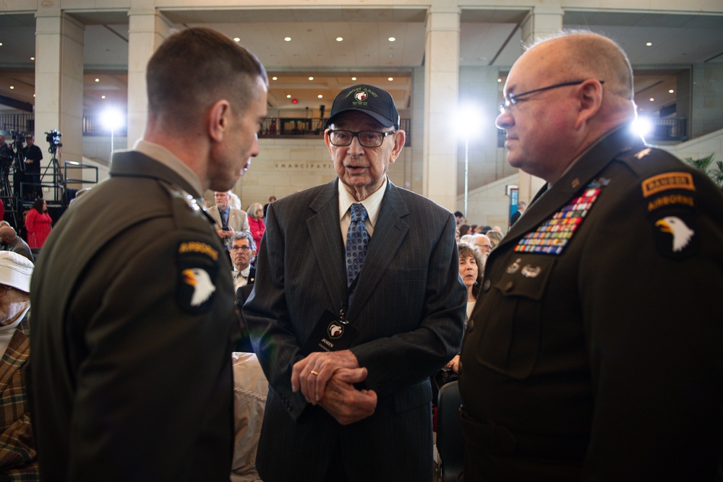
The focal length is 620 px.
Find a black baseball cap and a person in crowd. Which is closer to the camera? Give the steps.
Black baseball cap: pixel (366, 104), depth ≈ 138.3 cm
Person in crowd: pixel (471, 282), depth ≈ 260.5 cm
Comparison: 138.3 < 260.5
Closer to the camera: black baseball cap
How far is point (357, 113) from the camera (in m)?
1.42
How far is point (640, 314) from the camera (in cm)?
86.6
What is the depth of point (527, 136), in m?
1.13
